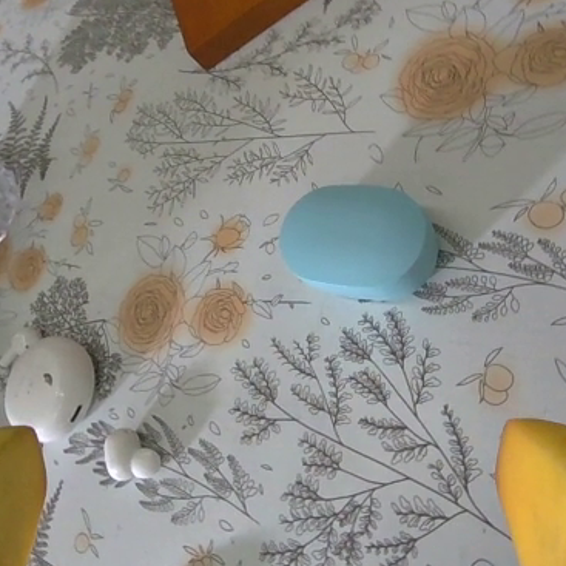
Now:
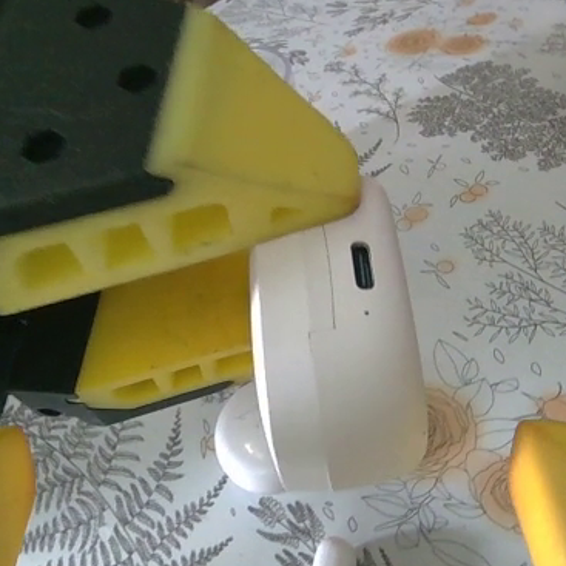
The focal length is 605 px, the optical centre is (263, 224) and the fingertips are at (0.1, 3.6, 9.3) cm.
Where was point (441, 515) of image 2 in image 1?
[180, 365]
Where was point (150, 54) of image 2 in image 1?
out of view
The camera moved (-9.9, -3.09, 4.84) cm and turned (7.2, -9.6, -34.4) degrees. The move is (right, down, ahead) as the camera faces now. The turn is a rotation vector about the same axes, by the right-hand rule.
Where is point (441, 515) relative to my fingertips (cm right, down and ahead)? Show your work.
In image 1: (180, 365)
Lens distortion: small
With the camera's turn undone = (180, 365) rotated by (-7.2, 9.6, 34.4) degrees = (187, 396)
Disparity in x = 187 − 441 = -254 px
Pixels from centre = 187 − 263 = -76 px
Depth = (focal length × move right − pixels from centre × move ahead) ÷ disparity = (605 × (-9.9) − (-76) × 4.84) ÷ (-254) = (-5989.5 − (-367.84)) ÷ (-254) = -5621.66 ÷ (-254) = 22.1 cm
Right of the camera ≈ 6.6 cm
Down from the camera ≈ 10.8 cm
Offset = (right, down, depth) − fingertips = (6.6, 10.8, 22.1) − (0.1, 3.6, 9.3) = (6.5, 7.2, 12.8) cm
Would the fingertips close on that exact spot? no
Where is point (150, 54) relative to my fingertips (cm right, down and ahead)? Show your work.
In image 1: out of view, so can't triangulate
Depth ≈ 9.2 cm
Right of the camera = (x − centre x) × depth ÷ focal length = (150 − 263) × 9.2 ÷ 605 = -1.7 cm
Down from the camera = (y − centre y) × depth ÷ focal length = (54 − 224) × 9.2 ÷ 605 = -2.6 cm
Offset = (right, down, depth) − fingertips = (-1.7, -2.6, 9.2) − (0.1, 3.6, 9.3) = (-1.8, -6.2, -0.1) cm
Would the fingertips close on that exact spot? no
